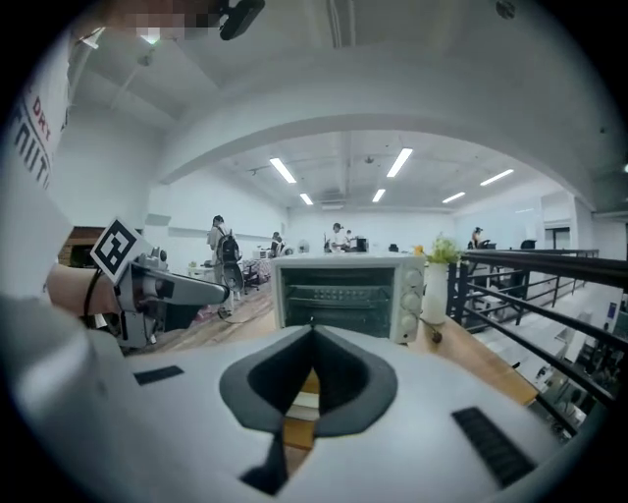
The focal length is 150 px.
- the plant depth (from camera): 45.2 cm
